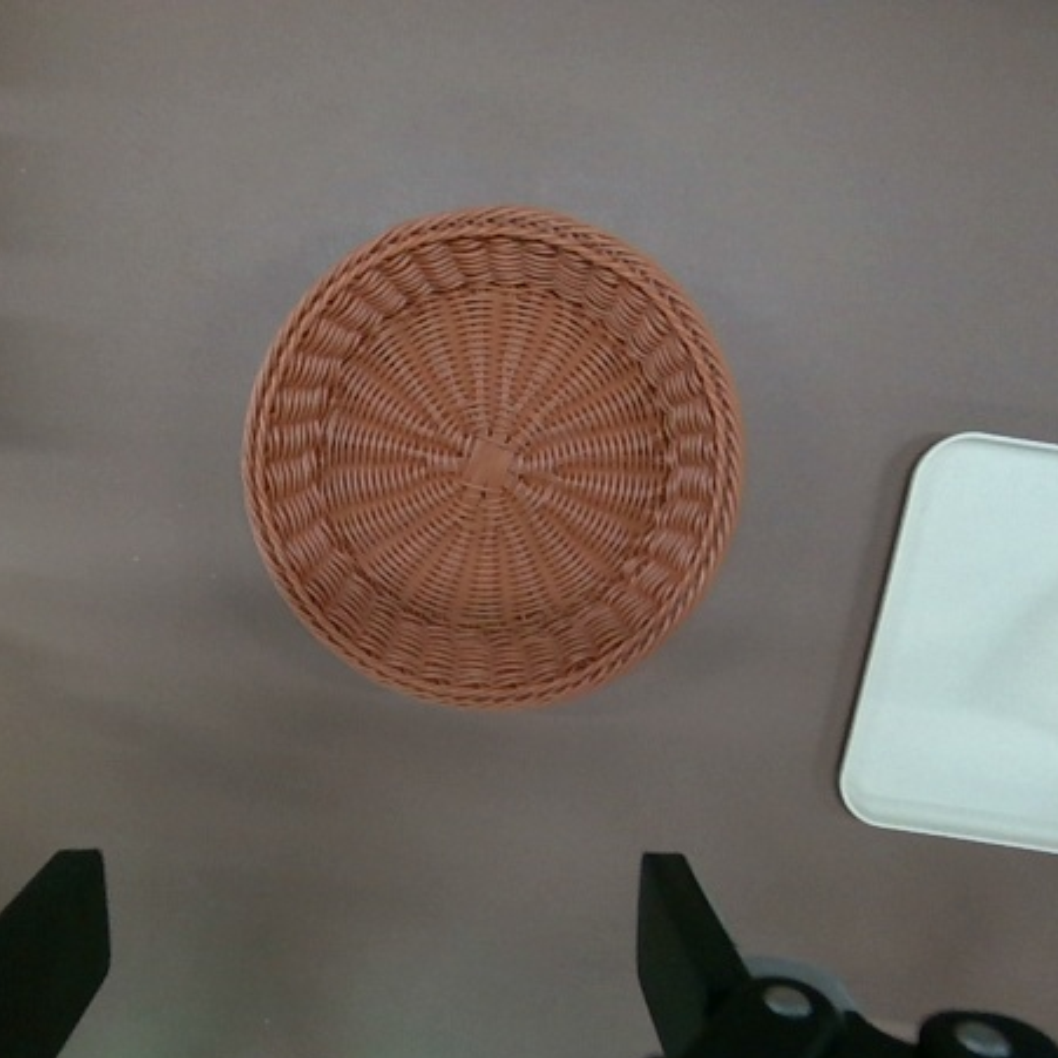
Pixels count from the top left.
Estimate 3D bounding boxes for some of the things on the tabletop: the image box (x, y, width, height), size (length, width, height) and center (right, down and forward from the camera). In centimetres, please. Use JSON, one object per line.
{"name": "brown wicker basket", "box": [244, 209, 497, 499], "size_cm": [28.1, 28.1, 5.7], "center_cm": [-2.4, -3.8, 55.9]}

